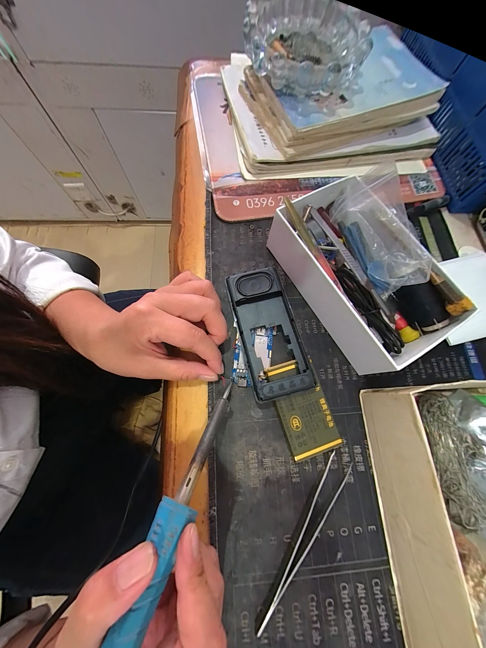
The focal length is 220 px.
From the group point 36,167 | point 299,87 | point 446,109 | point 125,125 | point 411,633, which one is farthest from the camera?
point 36,167

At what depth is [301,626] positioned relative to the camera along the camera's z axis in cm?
15.7

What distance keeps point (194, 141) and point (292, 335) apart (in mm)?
284

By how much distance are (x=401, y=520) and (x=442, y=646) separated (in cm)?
5.9

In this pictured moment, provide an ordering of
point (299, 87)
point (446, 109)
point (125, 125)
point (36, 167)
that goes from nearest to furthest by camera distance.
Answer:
point (299, 87) → point (446, 109) → point (125, 125) → point (36, 167)

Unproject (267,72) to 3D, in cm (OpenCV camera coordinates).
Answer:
(2.7, -27.7, 24.1)

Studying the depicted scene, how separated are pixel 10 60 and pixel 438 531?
115.8cm

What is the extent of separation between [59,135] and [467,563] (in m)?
1.229

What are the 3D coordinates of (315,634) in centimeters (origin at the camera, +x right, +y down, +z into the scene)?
(5.1, 22.1, 15.6)

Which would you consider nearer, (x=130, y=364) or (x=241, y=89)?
(x=130, y=364)

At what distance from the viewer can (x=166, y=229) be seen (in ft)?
3.774

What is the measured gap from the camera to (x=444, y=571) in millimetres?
131

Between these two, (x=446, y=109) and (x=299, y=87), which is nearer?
(x=299, y=87)

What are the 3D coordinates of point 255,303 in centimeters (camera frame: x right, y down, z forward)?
(1.3, -2.0, 21.6)

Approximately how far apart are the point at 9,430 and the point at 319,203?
0.346 m

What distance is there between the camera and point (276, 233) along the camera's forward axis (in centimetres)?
22.2

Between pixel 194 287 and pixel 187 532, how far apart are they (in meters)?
0.167

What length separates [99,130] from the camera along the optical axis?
28.51 inches

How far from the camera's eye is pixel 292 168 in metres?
0.268

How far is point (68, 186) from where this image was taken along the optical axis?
2.977 ft

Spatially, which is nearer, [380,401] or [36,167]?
[380,401]

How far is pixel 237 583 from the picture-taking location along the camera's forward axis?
164mm

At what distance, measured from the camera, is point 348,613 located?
16.0cm
